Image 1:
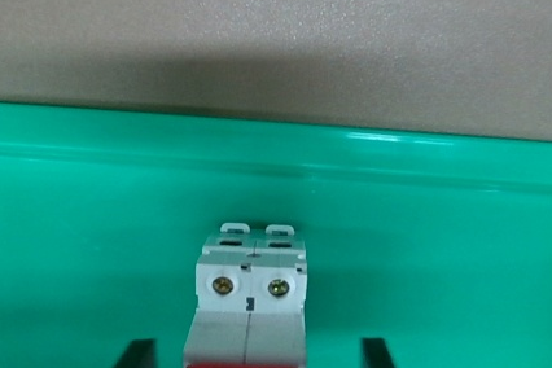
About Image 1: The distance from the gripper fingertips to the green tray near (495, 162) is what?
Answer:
About 105 mm
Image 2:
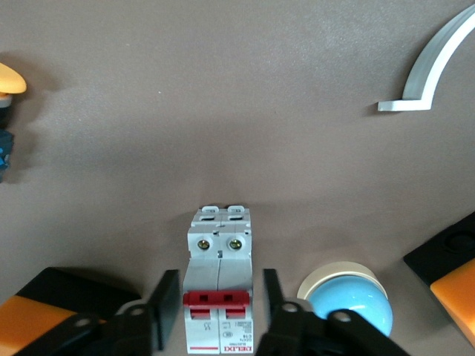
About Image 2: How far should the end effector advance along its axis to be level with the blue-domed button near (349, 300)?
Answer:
About 15 mm
